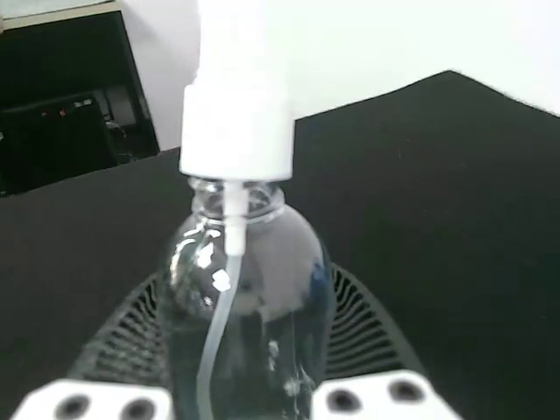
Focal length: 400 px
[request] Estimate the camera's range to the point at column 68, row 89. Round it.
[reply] Around 1.3 meters.
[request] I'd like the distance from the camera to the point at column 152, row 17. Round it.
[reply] Around 1.3 meters.
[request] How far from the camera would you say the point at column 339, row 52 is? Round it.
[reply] Around 0.6 meters.
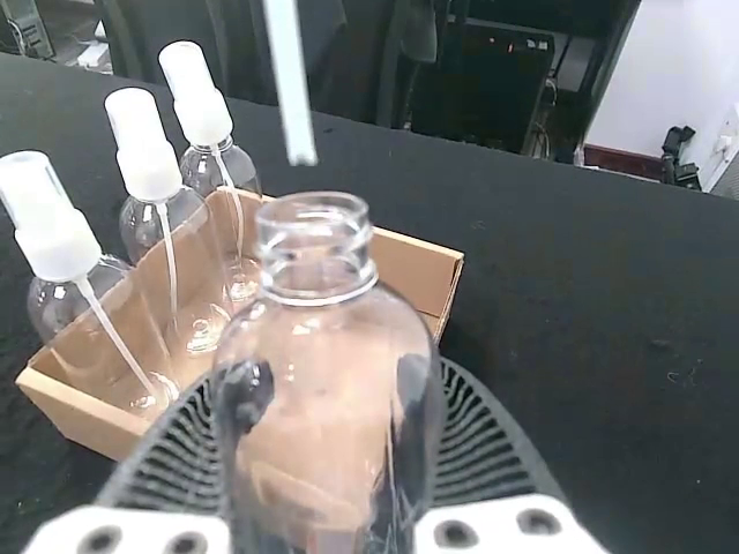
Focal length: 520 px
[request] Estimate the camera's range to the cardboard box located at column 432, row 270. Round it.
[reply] Around 0.3 meters.
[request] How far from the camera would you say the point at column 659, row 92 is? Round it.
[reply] Around 1.4 meters.
